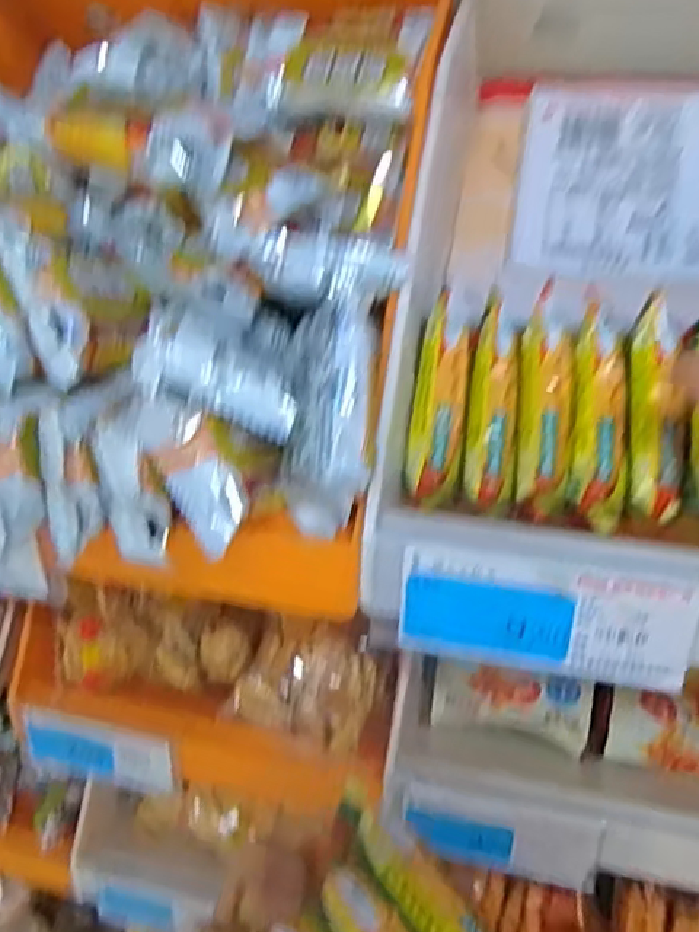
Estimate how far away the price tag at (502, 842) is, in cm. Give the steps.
Edge pixels: (400, 812), (597, 858)
Actual span ≈ 9.9 cm
Span in the image = √((597 - 400)² + (858 - 812)²) = 202 px
Focal length ≈ 850 px
Depth = focal length · actual span / span in the image = 850 · 9.9 / 202 = 41.7 cm
